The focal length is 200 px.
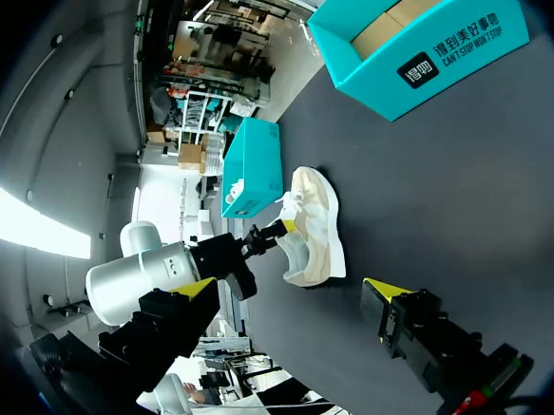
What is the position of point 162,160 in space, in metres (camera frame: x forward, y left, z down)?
(4.614, 3.063, -1.261)

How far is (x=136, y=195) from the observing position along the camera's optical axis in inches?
166.06

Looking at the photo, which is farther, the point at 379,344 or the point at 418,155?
the point at 379,344

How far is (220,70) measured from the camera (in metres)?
2.85

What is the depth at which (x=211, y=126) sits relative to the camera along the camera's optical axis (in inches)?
155.24

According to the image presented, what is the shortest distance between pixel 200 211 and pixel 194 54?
3906mm

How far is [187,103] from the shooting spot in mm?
2991

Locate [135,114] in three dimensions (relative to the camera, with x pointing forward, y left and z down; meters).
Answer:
(3.438, 3.366, -2.167)

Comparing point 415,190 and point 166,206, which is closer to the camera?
point 415,190

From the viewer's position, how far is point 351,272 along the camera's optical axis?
374 millimetres

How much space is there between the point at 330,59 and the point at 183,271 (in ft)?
1.33

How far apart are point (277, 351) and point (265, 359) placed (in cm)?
157.6

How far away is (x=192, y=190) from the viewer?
4.85 m

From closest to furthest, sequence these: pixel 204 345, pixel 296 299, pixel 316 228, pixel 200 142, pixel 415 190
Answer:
pixel 415 190 → pixel 316 228 → pixel 296 299 → pixel 204 345 → pixel 200 142

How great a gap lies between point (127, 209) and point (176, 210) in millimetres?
1383

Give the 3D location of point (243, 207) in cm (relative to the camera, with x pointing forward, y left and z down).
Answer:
(77.6, 13.0, 0.0)

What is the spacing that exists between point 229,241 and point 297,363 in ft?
1.69

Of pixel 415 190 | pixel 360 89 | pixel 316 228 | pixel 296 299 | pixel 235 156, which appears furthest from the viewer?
pixel 235 156

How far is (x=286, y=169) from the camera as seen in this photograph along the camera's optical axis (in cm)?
65.8

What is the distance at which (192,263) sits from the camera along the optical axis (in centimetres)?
27.3

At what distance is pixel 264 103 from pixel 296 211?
130.76 inches

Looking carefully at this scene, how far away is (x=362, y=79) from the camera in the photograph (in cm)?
21.3

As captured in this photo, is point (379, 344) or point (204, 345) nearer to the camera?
point (379, 344)
